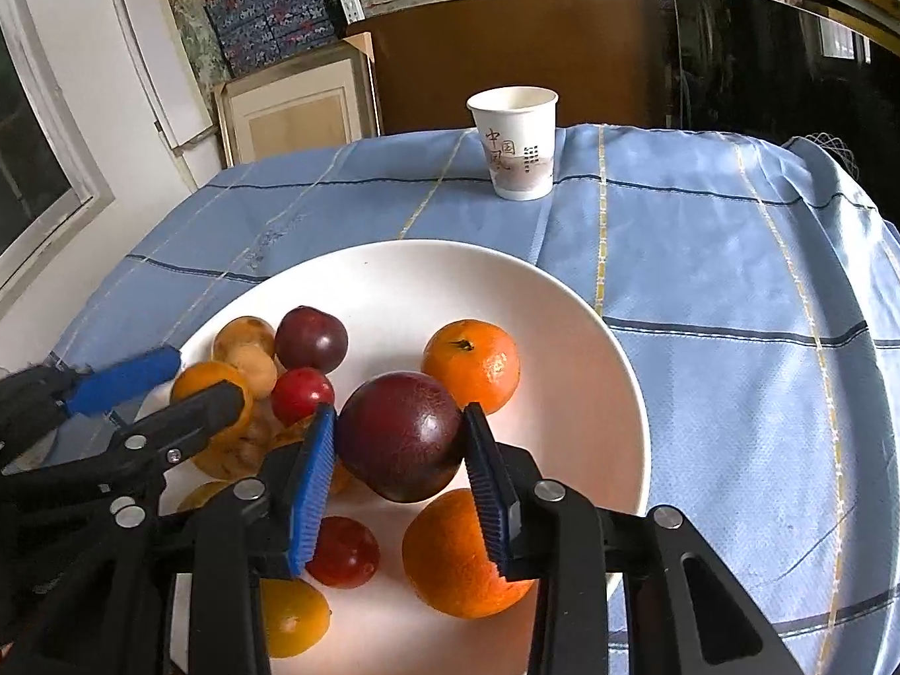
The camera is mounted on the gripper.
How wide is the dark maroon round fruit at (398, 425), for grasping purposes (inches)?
1.5 inches
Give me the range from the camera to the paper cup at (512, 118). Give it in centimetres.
26.7 centimetres
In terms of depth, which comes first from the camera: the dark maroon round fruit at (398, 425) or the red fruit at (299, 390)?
the dark maroon round fruit
